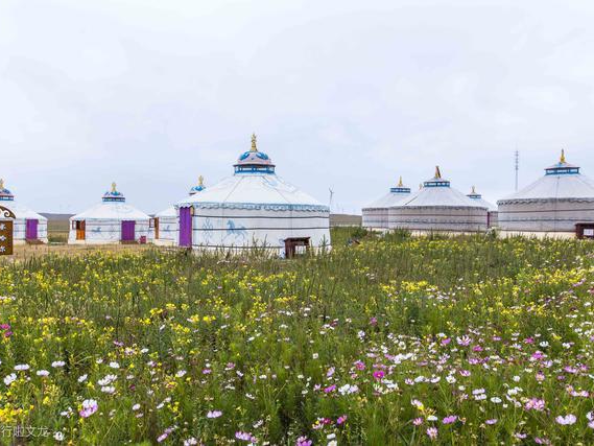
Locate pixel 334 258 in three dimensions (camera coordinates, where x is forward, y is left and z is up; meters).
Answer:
(12.81, -1.05, -0.99)

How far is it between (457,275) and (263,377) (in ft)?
25.5

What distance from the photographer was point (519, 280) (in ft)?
27.1

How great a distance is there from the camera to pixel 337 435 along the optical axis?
9.85 feet

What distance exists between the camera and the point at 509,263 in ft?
37.2

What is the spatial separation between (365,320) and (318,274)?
3.77 m

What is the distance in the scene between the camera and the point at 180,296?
23.6 ft

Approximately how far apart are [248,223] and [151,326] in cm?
1160

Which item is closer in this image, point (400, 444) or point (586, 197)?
point (400, 444)

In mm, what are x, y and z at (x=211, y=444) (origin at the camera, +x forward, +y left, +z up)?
(3135, 581, -1504)

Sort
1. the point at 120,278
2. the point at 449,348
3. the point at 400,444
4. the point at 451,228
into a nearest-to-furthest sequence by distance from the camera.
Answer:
the point at 400,444
the point at 449,348
the point at 120,278
the point at 451,228

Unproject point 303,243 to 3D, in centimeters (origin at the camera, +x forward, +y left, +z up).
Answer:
(1723, -24, -78)

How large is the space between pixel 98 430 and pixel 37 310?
4.17 metres

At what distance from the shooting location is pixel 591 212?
2582 centimetres

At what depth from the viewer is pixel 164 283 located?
343 inches

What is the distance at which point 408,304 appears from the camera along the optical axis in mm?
6375

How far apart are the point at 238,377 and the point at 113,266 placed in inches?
334

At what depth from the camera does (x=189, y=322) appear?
5.62m

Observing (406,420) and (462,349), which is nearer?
(406,420)

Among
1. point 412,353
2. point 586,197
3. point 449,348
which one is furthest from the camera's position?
point 586,197

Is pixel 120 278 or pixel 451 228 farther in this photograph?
pixel 451 228

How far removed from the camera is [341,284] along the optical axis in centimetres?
867

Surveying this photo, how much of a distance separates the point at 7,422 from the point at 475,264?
1085cm
